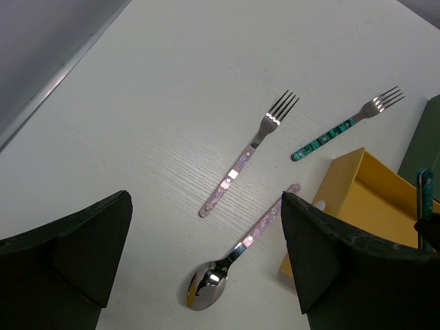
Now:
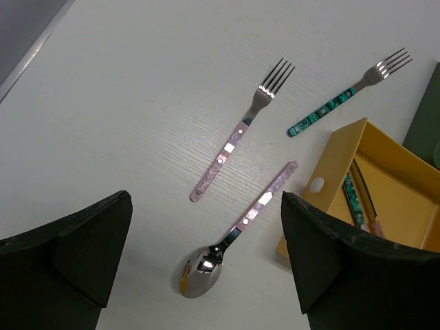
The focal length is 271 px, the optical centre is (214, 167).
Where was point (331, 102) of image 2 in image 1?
[331, 131]
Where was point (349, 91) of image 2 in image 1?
[348, 122]
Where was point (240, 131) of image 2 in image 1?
[247, 154]
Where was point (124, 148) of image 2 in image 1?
[139, 164]
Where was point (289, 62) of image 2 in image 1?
[293, 93]
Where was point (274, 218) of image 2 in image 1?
[278, 237]
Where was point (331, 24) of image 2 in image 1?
[332, 62]
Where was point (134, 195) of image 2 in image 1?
[146, 208]
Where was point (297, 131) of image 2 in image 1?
[300, 156]
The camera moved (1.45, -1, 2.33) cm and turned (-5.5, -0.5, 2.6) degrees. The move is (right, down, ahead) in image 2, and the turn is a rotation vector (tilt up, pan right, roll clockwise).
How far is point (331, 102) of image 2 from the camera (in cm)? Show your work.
In image 1: (331, 131)
Lens distortion: small
Without the rotation = (331, 131) rotated by (5.5, 0.5, -2.6) degrees = (334, 98)
Disparity in y = 98 - 102 = -4 px, too small to triangulate
Depth ≈ 36.6 cm
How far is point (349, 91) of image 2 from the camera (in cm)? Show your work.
In image 1: (348, 122)
Lens distortion: small
Without the rotation = (348, 122) rotated by (5.5, 0.5, -2.6) degrees = (351, 88)
Disparity in y = 88 - 91 = -3 px, too small to triangulate
Depth ≈ 37.2 cm
